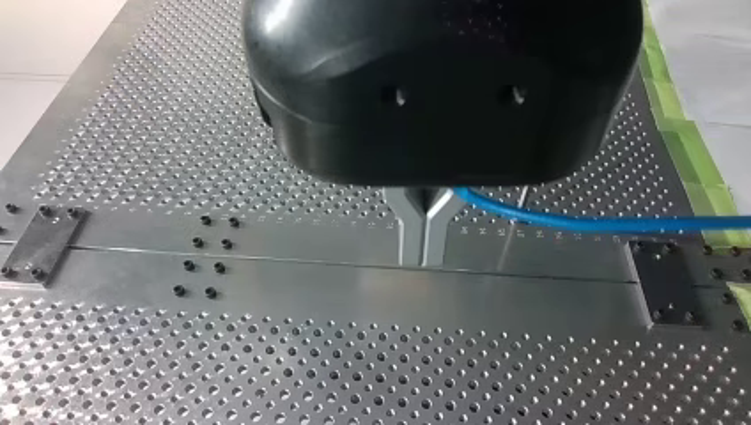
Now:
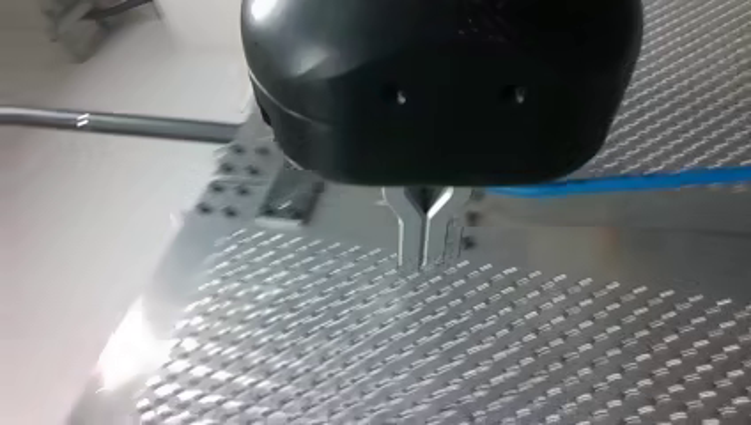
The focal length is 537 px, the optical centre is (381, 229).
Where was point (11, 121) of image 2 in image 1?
out of view
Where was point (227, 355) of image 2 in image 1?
out of view
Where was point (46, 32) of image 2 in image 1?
out of view
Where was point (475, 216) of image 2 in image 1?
[223, 267]
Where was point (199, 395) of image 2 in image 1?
out of view
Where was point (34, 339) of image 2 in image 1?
out of view
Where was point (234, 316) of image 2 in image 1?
out of view
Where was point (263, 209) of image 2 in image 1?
[4, 273]
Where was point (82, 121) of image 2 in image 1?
out of view
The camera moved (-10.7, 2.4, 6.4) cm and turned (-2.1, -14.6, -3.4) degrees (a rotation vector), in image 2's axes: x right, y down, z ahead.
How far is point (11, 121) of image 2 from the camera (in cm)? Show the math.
Match in image 1: out of view, so can't triangulate
Depth ~ 75.5 cm
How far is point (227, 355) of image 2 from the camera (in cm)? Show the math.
Match in image 1: out of view, so can't triangulate
Depth ~ 44.5 cm
